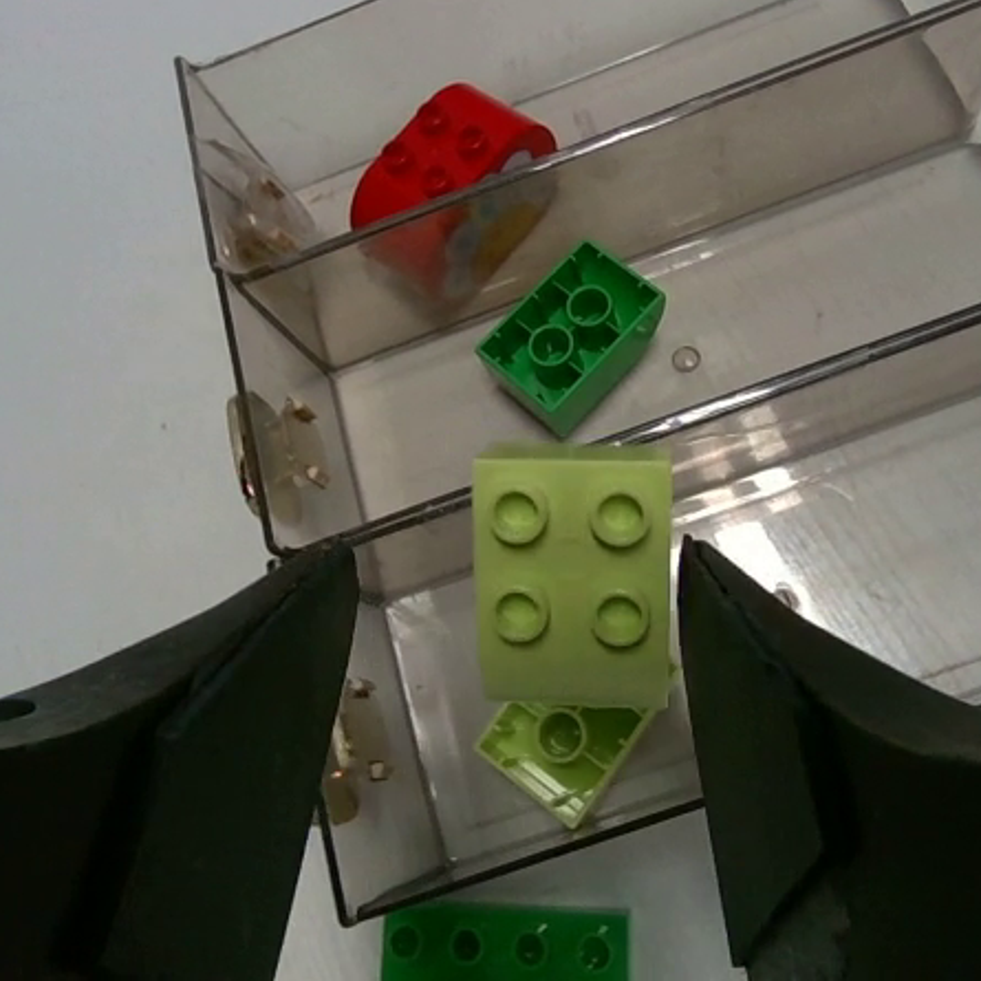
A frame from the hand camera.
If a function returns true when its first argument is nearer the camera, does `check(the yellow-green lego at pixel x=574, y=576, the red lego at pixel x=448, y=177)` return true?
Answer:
Yes
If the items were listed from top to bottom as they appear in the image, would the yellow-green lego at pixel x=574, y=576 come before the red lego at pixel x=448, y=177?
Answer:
No
